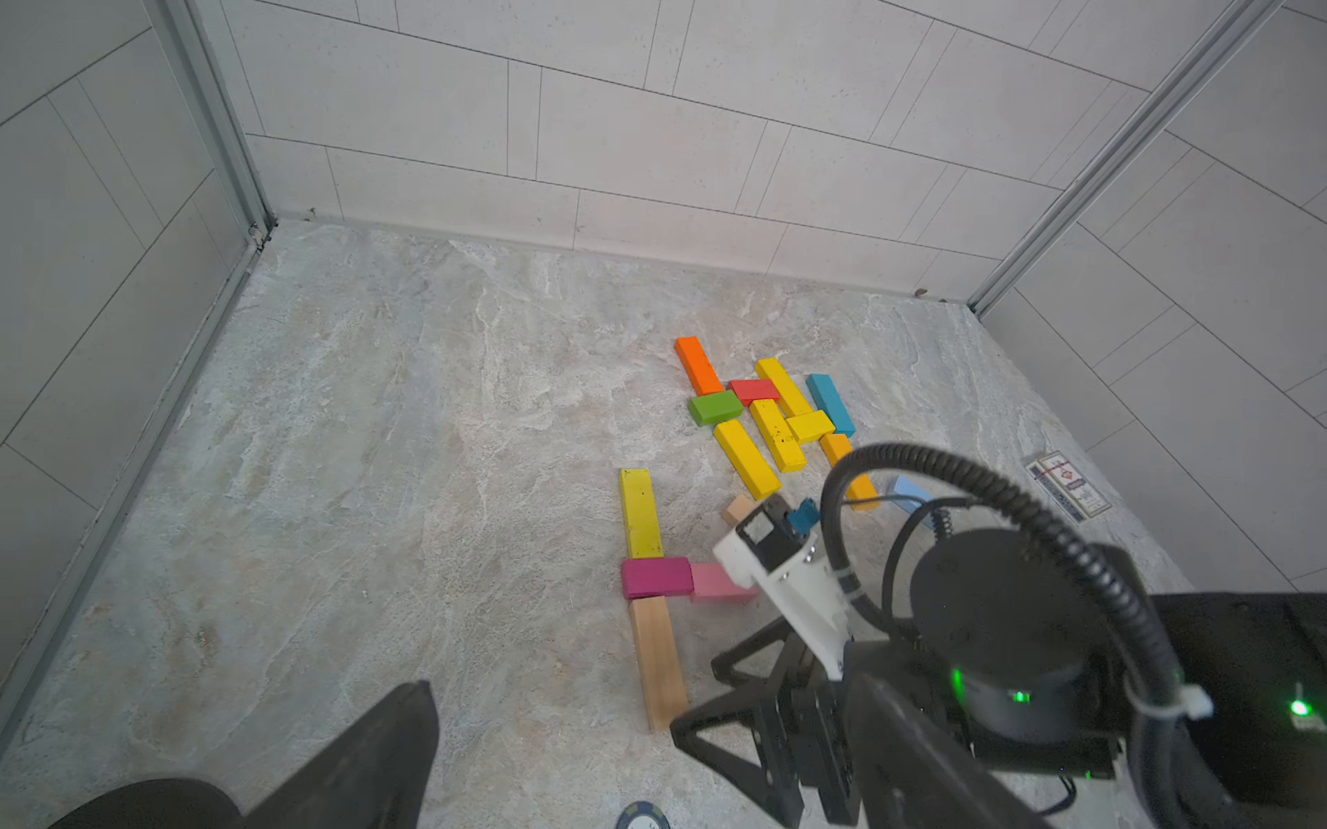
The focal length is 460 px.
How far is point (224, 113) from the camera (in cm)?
49.1
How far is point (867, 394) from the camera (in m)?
0.61
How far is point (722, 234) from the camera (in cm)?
69.2
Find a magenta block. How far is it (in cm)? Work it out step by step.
Position in the image: (652, 577)
Edges: (622, 579), (691, 574)
Span in the image = sqrt((691 - 622)^2 + (579 - 574)^2) = 69 px
Physical span ≈ 5.9 cm
Distance from the camera = focal length * physical span / span in the image = 460 * 5.9 / 69 = 39.3 cm
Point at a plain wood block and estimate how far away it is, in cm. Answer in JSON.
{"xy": [652, 626], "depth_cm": 36.9}
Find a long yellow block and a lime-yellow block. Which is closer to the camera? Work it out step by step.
Long yellow block: pixel (771, 372), depth ≈ 57.5 cm
Lime-yellow block: pixel (638, 493), depth ≈ 43.1 cm
Depths: 43.1 < 57.5
Closer to the camera: lime-yellow block
